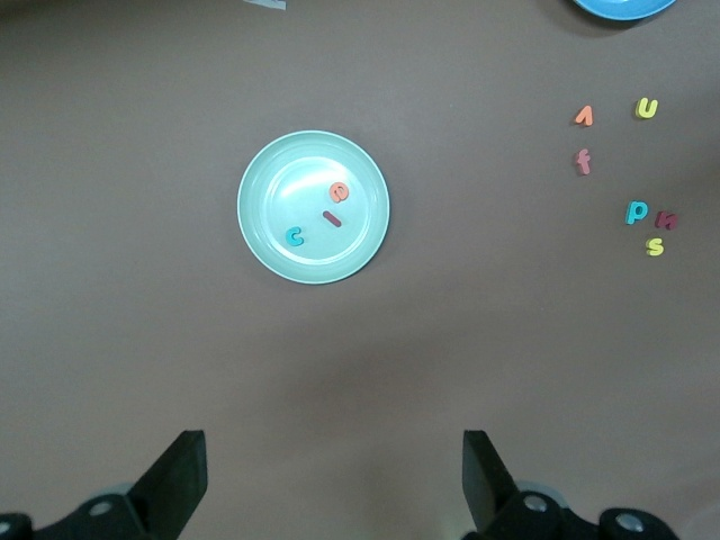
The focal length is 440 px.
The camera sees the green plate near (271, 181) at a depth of 57.7 cm.
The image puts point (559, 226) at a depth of 60.1 cm.
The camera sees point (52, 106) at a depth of 56.3 cm.
